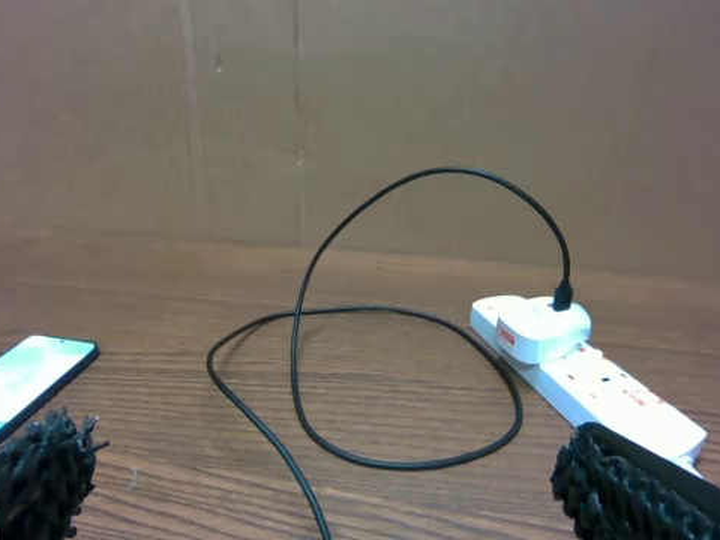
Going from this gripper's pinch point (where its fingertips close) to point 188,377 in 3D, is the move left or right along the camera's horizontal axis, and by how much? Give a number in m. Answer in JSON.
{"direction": "left", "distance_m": 0.139}

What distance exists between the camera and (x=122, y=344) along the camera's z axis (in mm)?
440

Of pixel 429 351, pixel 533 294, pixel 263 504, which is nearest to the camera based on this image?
pixel 263 504

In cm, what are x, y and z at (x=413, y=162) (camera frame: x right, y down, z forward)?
(6.4, -13.0, 59.1)

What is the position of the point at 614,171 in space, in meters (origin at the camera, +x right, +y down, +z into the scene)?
(0.288, -0.112, 0.564)

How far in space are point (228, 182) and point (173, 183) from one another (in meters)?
0.081

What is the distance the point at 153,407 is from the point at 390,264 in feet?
1.084

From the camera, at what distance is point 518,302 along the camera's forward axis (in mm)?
421

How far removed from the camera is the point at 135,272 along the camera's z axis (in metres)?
0.573

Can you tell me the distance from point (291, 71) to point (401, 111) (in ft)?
0.451

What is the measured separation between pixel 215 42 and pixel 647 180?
52.4cm

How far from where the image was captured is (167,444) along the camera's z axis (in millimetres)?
333

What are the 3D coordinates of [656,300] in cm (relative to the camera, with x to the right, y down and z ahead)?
(32.1, 3.3, 54.1)

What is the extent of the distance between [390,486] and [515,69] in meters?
0.447

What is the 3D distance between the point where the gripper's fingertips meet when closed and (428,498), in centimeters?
23.6

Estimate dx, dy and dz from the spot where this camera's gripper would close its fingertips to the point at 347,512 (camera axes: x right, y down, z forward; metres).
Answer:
(-0.003, 0.111, 0.196)

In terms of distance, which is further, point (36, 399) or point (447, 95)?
point (447, 95)

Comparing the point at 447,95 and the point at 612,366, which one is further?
the point at 447,95

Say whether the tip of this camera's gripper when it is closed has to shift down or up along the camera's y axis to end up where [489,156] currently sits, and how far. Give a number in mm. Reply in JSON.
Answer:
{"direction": "up", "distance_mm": 167}

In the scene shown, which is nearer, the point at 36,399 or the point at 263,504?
the point at 263,504

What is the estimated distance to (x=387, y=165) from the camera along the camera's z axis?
0.598 metres

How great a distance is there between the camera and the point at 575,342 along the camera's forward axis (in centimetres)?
39.2

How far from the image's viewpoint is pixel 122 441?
333 mm

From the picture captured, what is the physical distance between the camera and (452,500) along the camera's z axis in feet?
0.989

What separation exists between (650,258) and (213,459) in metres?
0.543

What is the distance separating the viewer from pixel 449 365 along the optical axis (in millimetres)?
425

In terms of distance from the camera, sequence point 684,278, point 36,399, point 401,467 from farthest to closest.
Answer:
point 684,278
point 36,399
point 401,467
